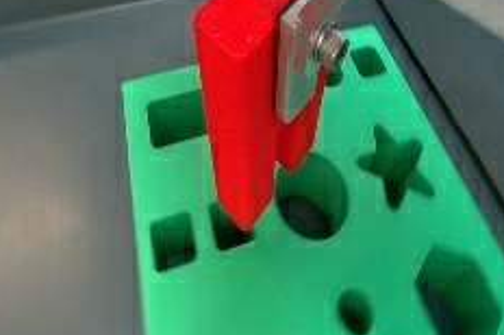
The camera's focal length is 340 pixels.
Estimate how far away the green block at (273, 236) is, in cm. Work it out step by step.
Physical size ≈ 23.1 cm
Edges: (136, 249), (480, 217)
Size in pixels = √((480 - 136)² + (249 - 217)²) = 345 px
Distance from the camera = focal length × physical size / size in pixels = 340 × 23.1 / 345 = 22.8 cm
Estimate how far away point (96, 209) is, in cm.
27.2
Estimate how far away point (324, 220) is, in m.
0.277
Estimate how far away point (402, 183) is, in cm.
27.2
